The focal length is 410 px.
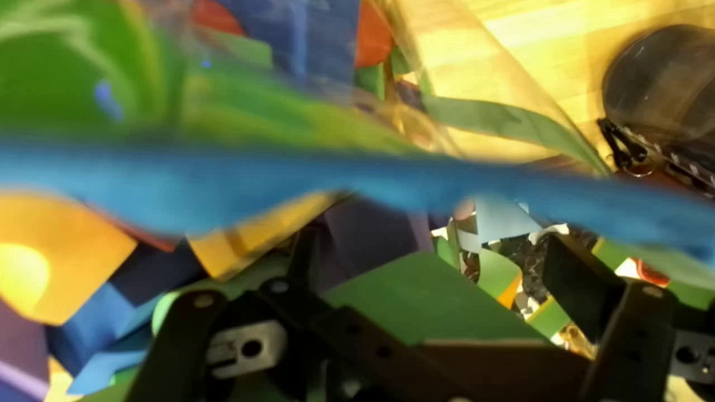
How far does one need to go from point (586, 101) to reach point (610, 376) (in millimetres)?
305

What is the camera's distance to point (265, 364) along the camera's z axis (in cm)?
10.2

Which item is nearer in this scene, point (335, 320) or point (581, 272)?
point (335, 320)

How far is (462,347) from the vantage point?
3.72 inches

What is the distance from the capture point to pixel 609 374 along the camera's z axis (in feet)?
0.249

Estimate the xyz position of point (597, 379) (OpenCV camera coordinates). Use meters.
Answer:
(0.043, 0.033, 0.074)

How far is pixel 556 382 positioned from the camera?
0.084m

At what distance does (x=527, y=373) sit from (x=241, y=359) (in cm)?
6.6

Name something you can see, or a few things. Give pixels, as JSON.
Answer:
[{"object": "green block", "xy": [380, 302]}]

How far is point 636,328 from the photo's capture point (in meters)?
0.093

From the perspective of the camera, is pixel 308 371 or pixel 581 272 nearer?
pixel 308 371

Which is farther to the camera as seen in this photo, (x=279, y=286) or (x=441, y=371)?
(x=279, y=286)

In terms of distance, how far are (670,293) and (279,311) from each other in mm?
109

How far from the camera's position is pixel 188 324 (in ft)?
0.317

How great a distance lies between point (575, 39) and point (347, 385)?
310 mm

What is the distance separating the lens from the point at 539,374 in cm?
8.6

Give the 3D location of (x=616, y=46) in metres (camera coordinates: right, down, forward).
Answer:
(0.191, -0.115, 0.303)

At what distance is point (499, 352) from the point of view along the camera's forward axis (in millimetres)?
93
